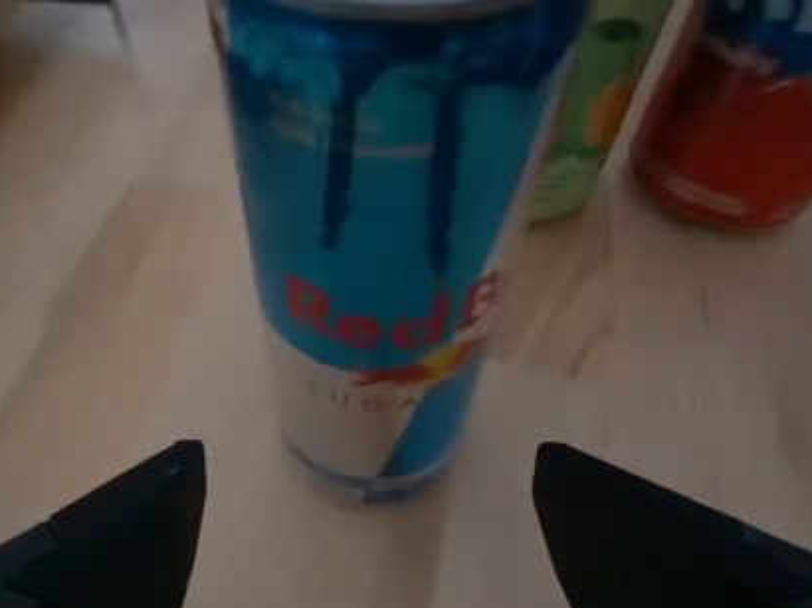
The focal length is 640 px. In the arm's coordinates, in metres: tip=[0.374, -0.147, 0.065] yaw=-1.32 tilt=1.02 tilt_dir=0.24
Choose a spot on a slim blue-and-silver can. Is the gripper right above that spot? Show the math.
Slim blue-and-silver can: pixel (389, 92)
Spot straight below the gripper: (355, 602)
Gap right in the image ≈ -0.002 m
Gap up in the image ≈ 0.019 m
Image right, in the arm's axes = (cos(yaw), sin(yaw)) = (cos(-1.32), sin(-1.32)) = (0.248, -0.969)
Image up, in the arm's axes = (-sin(yaw), cos(yaw)) = (0.969, 0.248)
Move = gap right × image right + gap up × image up = -0.002 × (0.248, -0.969) + 0.019 × (0.969, 0.248) = (0.018, 0.007) m
New position = tip + move = (0.374, -0.147) + (0.018, 0.007) = (0.392, -0.140) m
Length of the move = √(0.018² + 0.007²) = 0.019 m
Lined up (within 0.02 m)? 0.019 < 0.02, so yes
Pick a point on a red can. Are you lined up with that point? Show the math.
Red can: pixel (791, 70)
Spot straight below the gripper: (355, 602)
Gap right in the image ≈ 0.123 m
Gap up in the image ≈ 0.121 m
Image right, in the arm's axes = (cos(yaw), sin(yaw)) = (cos(-1.32), sin(-1.32)) = (0.248, -0.969)
Image up, in the arm's axes = (-sin(yaw), cos(yaw)) = (0.969, 0.248)
Move = gap right × image right + gap up × image up = 0.123 × (0.248, -0.969) + 0.121 × (0.969, 0.248) = (0.148, -0.089) m
New position = tip + move = (0.374, -0.147) + (0.148, -0.089) = (0.522, -0.236) m
Length of the move = √(0.148² + (-0.089)²) = 0.173 m
Lined up (within 0.02 m)? 0.173 ≥ 0.02, so no
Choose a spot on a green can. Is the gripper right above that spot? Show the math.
Green can: pixel (583, 125)
Spot straight below the gripper: (355, 602)
Gap right in the image ≈ 0.072 m
Gap up in the image ≈ 0.126 m
Image right, in the arm's axes = (cos(yaw), sin(yaw)) = (cos(-1.32), sin(-1.32)) = (0.248, -0.969)
Image up, in the arm's axes = (-sin(yaw), cos(yaw)) = (0.969, 0.248)
Move = gap right × image right + gap up × image up = 0.072 × (0.248, -0.969) + 0.126 × (0.969, 0.248) = (0.140, -0.039) m
New position = tip + move = (0.374, -0.147) + (0.140, -0.039) = (0.514, -0.186) m
Length of the move = √(0.140² + (-0.039)²) = 0.145 m
Lined up (within 0.02 m)? 0.145 ≥ 0.02, so no
